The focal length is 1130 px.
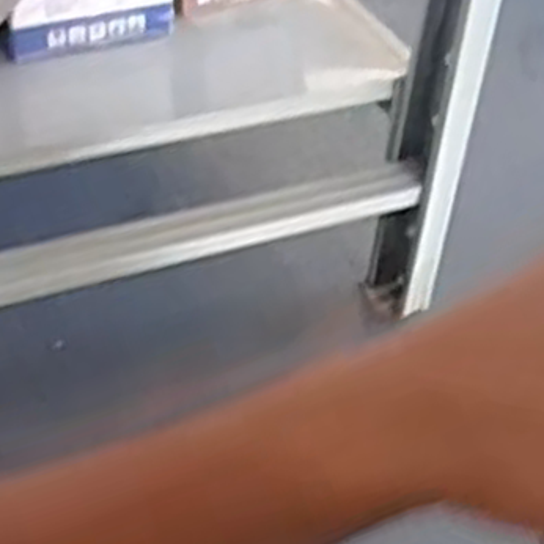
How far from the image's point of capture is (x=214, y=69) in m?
1.233

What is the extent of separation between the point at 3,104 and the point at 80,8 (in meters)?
0.127

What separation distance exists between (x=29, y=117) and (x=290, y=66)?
0.293 meters

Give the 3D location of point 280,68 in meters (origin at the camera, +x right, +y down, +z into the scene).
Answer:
(0.009, -0.224, 1.249)

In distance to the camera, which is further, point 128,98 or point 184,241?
point 128,98

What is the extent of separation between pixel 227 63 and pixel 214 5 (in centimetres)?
7.1

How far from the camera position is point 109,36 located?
116.4 cm

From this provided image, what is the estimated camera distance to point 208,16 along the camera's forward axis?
1254mm

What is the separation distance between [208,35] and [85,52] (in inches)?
5.47

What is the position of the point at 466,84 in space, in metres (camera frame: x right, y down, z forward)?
(0.192, -0.187, 1.138)

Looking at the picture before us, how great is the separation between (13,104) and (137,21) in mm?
155

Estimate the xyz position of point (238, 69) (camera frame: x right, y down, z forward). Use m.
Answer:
(-0.038, -0.221, 1.241)

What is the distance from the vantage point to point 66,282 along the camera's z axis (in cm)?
104.3

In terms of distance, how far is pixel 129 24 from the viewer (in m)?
1.169

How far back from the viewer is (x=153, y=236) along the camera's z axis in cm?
107.3

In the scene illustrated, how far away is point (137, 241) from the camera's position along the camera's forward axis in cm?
106.7

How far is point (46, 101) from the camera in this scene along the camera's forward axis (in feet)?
3.850

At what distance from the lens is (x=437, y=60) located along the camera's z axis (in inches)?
44.87

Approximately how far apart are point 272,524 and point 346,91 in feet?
3.044
